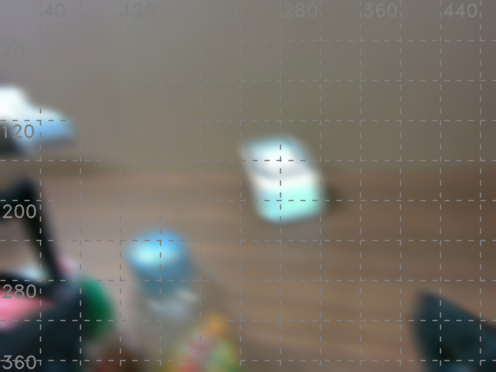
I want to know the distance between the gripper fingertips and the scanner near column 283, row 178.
The gap between the jaw tips and the scanner near column 283, row 178 is about 39.8 centimetres.
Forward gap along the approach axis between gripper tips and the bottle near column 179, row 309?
Looking down the gripper's axis, the fingertips are behind the bottle near column 179, row 309 by 6.7 centimetres.
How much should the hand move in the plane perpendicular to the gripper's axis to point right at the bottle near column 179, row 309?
The sideways and vertical offset from the gripper's axis to the bottle near column 179, row 309 is 4.1 centimetres left and 6.8 centimetres down.
